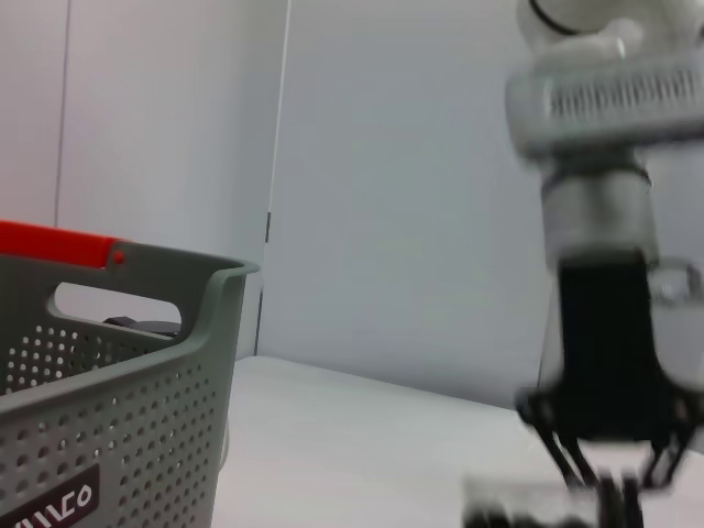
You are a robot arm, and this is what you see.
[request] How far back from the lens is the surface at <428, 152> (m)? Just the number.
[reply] 0.881
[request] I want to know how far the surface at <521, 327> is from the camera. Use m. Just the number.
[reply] 0.865
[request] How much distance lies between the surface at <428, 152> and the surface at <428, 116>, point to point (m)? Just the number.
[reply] 0.047
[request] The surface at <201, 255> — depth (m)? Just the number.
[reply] 0.443
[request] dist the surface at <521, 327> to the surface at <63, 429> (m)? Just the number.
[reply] 0.685
